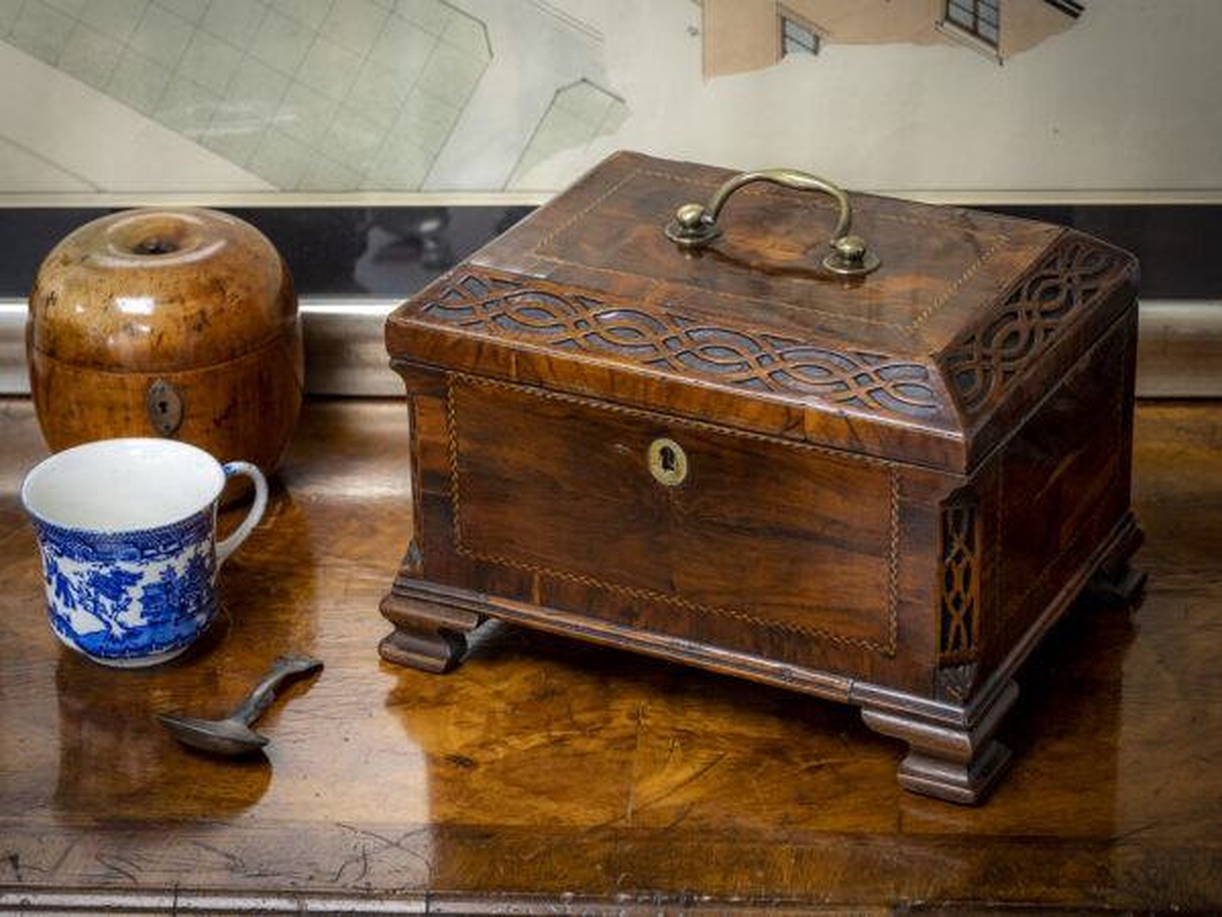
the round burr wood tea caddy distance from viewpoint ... 113.7 centimeters
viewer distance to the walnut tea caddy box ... 99.6 centimeters
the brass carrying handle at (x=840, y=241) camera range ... 104.8 centimeters
